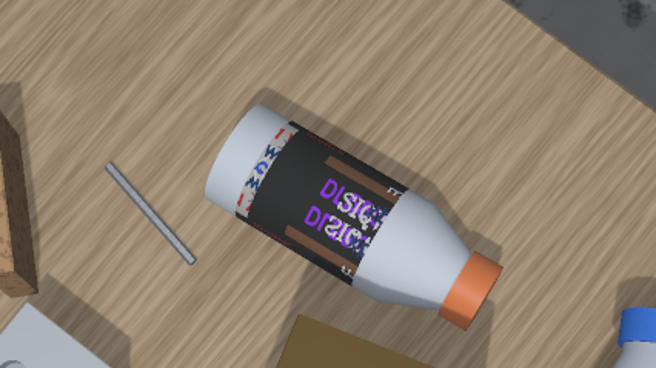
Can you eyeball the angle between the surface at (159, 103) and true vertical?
about 90°

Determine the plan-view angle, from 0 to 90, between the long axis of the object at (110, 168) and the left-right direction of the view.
about 49°

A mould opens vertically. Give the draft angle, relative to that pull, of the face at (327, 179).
about 79°

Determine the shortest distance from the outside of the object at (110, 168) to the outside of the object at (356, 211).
about 2.3 centimeters

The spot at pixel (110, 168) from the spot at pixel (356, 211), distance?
about 11.8 centimeters

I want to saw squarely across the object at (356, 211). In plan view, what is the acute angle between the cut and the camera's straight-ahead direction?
about 32°

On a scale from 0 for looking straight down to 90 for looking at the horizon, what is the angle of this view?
about 16°

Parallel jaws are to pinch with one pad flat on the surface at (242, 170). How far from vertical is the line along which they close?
about 25°

